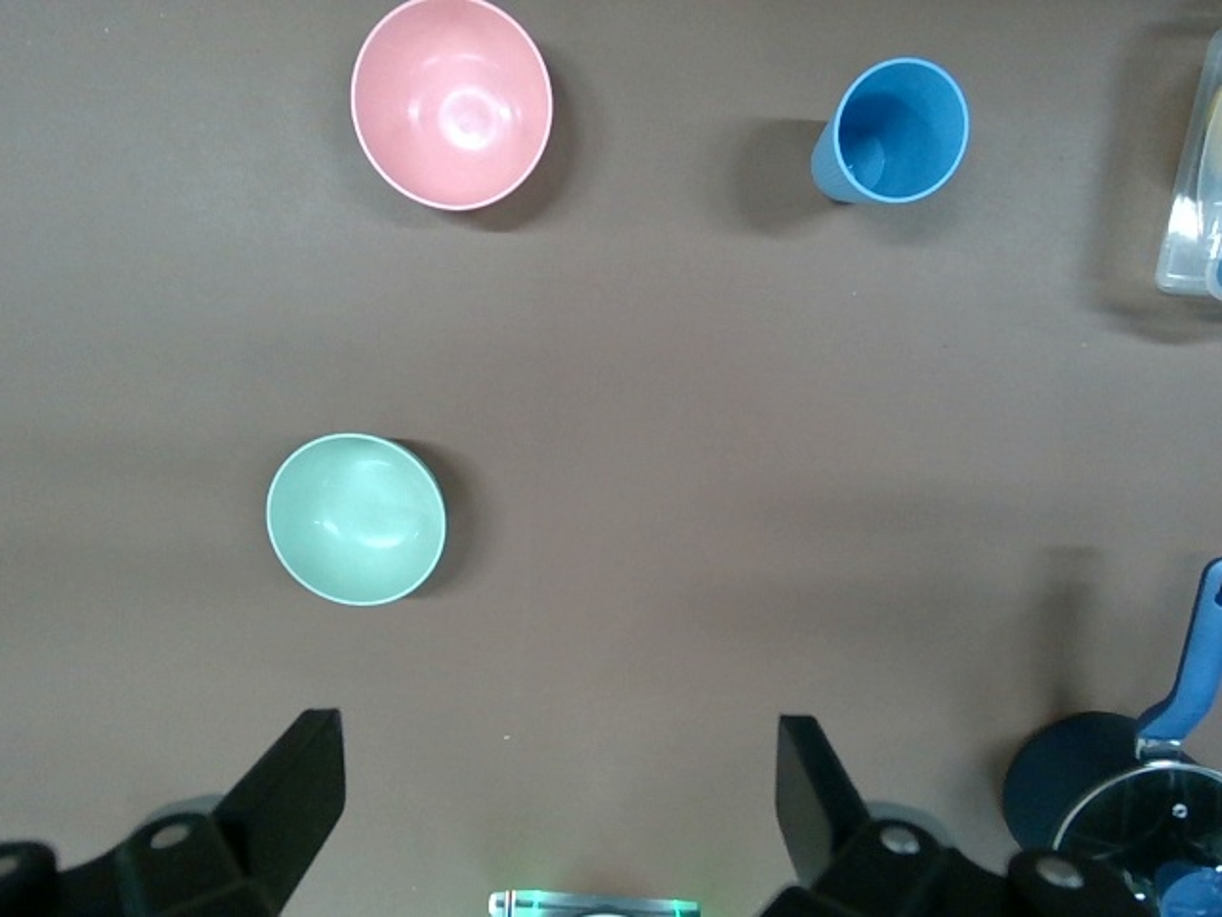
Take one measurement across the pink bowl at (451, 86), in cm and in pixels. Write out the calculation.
Real span: about 13.6 cm
Edge pixels: (352, 105), (552, 105)
Apparent span = 552 - 352 = 200 px
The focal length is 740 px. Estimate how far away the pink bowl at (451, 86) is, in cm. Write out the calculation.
Distance = focal length * real span / apparent span = 740 * 13.6 / 200 = 50.3 cm
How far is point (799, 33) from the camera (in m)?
0.531
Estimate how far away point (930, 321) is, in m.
0.575
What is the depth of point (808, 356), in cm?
58.0
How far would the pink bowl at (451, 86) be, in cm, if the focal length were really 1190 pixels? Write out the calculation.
Distance = focal length * real span / apparent span = 1190 * 13.6 / 200 = 80.9 cm
